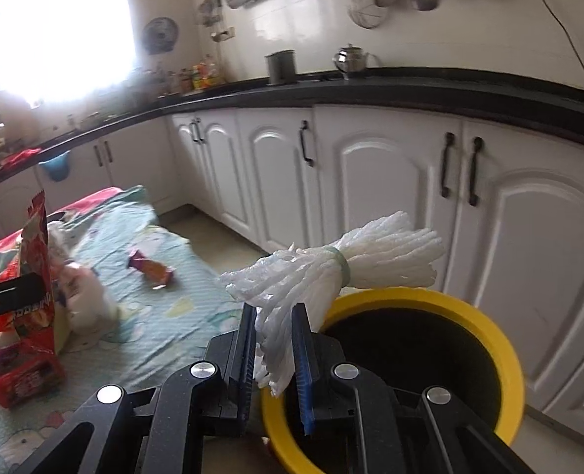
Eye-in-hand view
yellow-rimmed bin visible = Yep.
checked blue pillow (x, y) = Not in frame.
